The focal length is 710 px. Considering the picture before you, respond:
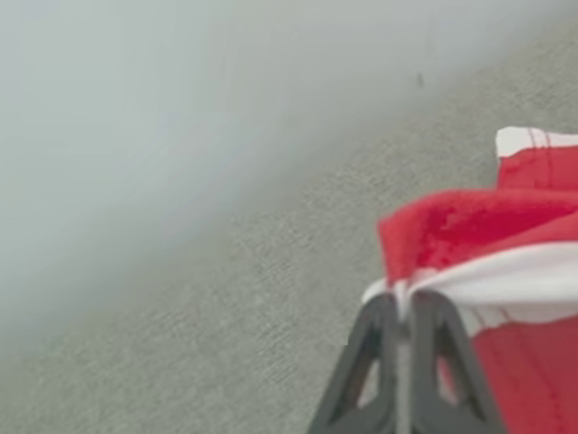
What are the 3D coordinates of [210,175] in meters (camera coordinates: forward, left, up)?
(0.445, 0.045, 0.024)

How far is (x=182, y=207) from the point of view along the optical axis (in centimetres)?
44.8

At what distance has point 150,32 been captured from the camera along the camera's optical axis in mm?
391

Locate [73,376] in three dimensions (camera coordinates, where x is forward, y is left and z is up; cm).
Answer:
(27.1, 7.9, -6.0)

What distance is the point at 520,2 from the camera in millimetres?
485

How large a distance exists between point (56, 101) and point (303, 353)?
220 mm

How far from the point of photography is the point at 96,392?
0.260 meters

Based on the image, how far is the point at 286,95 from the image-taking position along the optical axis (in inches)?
17.41

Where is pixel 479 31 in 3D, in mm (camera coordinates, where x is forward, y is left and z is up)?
(482, -132, 127)

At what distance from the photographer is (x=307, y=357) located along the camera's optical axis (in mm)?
233

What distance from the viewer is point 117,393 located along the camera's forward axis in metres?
0.256

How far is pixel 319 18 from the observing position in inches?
16.82

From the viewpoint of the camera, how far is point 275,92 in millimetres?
438

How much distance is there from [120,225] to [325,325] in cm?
22.5
